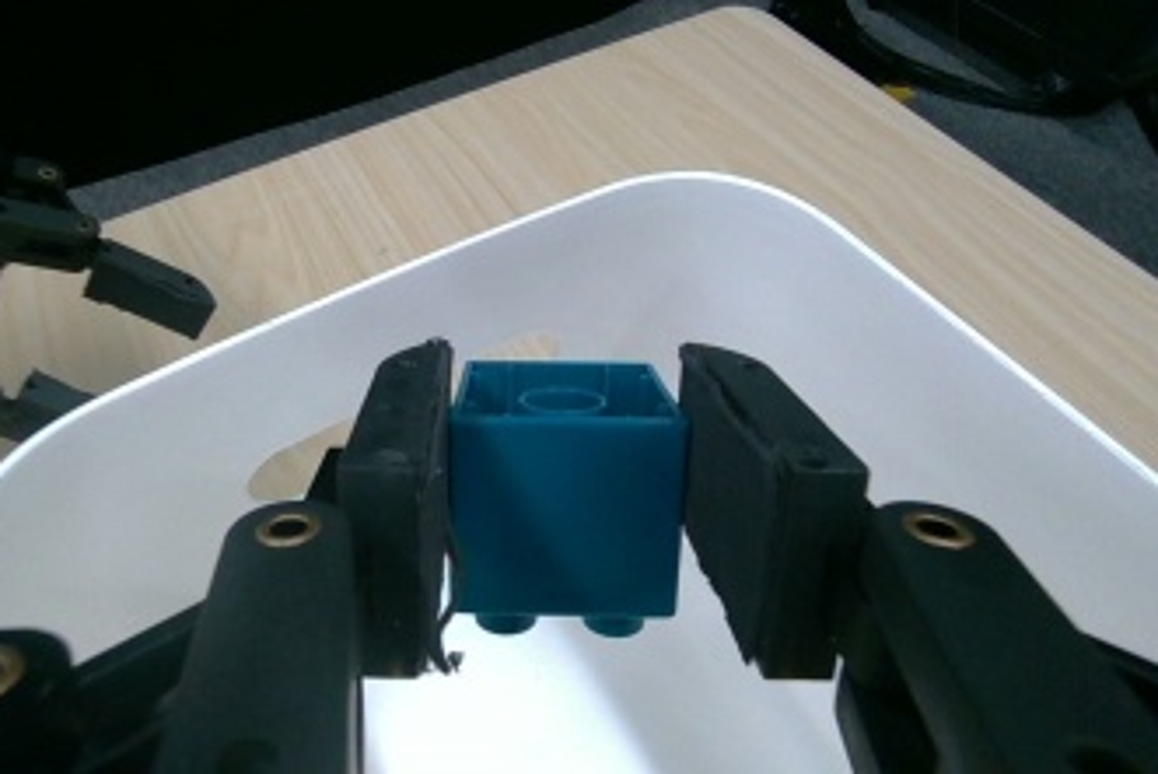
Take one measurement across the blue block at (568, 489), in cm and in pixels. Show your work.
Actual span ~ 3.6 cm
Edge pixels: (568, 362), (568, 614)
Span in the image = 614 - 362 = 252 px
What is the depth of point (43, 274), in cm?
35.7
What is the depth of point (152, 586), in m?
0.17
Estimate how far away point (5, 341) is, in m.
0.33
